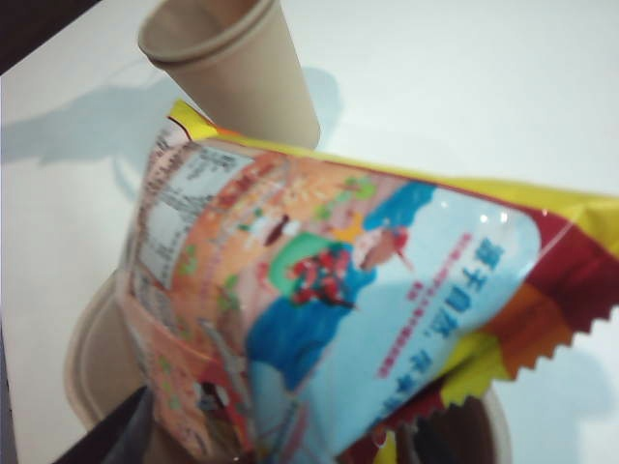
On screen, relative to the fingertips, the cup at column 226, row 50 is higher.
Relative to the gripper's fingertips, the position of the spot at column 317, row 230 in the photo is higher.
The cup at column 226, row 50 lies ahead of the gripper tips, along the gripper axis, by 15 cm.
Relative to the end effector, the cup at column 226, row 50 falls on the left.
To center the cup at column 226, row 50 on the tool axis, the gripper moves 4 cm to the left and 5 cm up.
